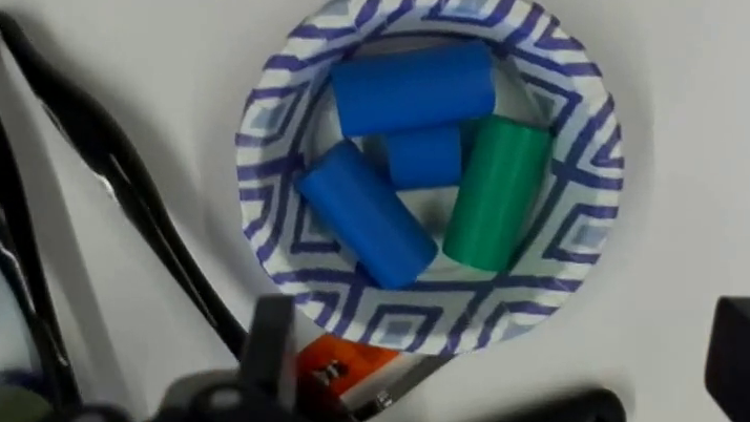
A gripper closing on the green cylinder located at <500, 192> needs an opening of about 3.1cm.
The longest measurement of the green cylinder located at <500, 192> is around 6.1cm.
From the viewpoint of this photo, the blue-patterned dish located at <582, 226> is 30.7cm away.
